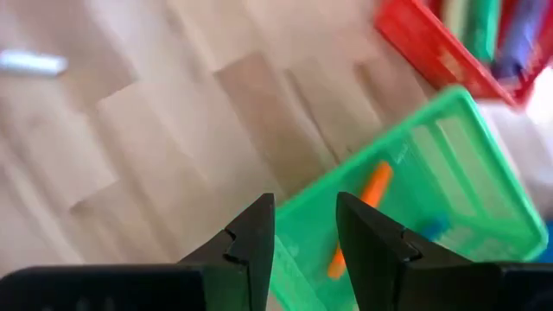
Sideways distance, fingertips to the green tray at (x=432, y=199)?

In the left-right direction, the green tray at (x=432, y=199) is displaced from the claw by 11 cm to the right.

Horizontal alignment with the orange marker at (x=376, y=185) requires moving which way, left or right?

For alignment with the orange marker at (x=376, y=185), the direction of travel is right.

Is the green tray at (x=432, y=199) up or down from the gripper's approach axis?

To aim directly at the green tray at (x=432, y=199), the end effector must shift, in its own frame, down.

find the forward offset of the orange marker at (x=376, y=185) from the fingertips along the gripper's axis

Moving straight along its axis, the tool tip reaches the level of the orange marker at (x=376, y=185) after 9 cm.

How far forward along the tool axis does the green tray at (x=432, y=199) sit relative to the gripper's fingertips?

The axial distance from the jaws to the green tray at (x=432, y=199) is 10 cm.

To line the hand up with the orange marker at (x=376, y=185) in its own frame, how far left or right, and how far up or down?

In the gripper frame, pointing the fingers straight at the orange marker at (x=376, y=185) calls for a shift of 6 cm to the right and 4 cm down.

